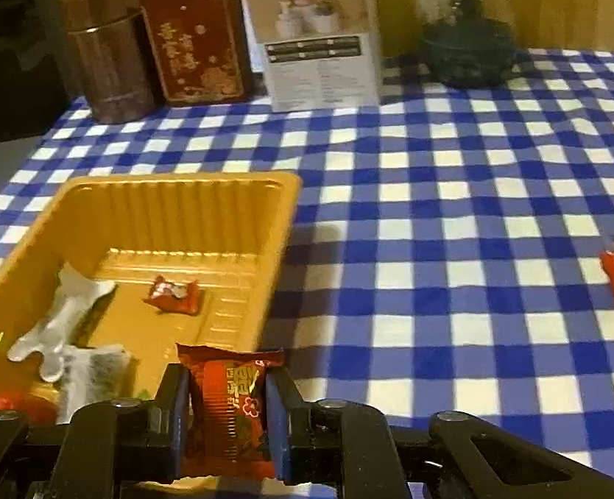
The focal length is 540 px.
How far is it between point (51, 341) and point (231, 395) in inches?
11.70

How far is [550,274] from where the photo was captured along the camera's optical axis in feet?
1.308

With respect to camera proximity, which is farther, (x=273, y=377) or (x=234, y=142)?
(x=234, y=142)

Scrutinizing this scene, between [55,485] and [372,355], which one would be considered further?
[372,355]

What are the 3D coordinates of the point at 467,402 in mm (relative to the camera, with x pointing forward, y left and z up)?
(325, -102, -94)

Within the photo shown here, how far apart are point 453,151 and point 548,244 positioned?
6.45 inches

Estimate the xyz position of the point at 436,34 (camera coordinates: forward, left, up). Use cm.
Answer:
(61.1, -16.0, 25.2)

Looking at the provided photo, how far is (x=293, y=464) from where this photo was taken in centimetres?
9.2

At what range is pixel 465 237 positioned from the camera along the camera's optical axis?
1.463 ft

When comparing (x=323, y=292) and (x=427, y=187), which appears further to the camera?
(x=427, y=187)

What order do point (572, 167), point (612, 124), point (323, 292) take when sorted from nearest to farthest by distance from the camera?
point (323, 292), point (572, 167), point (612, 124)

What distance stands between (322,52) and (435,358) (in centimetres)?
39.5

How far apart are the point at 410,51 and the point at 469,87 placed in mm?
136

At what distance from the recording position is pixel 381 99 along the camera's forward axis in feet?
2.130

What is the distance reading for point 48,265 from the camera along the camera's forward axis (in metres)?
0.419

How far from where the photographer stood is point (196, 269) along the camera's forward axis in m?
0.460

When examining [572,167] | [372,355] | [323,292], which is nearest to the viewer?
[372,355]

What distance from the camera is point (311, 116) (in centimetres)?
64.0

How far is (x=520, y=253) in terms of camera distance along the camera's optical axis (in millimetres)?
421

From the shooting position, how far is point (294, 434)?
0.095 metres

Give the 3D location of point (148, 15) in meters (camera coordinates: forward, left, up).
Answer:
(0.629, 0.192, 0.297)

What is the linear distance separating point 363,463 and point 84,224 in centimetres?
44.6

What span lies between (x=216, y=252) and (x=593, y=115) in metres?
0.458
